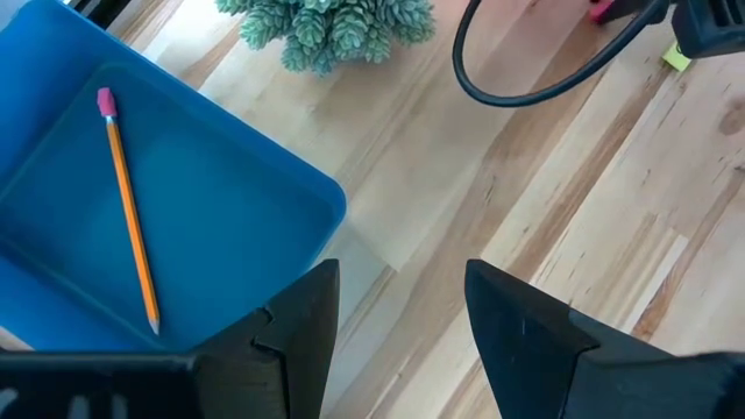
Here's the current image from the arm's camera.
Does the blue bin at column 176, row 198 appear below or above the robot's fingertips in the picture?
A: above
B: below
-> A
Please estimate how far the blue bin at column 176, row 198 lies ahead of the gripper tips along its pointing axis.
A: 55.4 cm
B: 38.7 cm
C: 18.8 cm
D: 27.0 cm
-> C
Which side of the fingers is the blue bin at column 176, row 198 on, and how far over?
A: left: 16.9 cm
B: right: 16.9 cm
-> A
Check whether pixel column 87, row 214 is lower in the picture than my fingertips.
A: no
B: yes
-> A
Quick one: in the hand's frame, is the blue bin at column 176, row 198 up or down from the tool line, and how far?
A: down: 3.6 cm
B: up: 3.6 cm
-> A
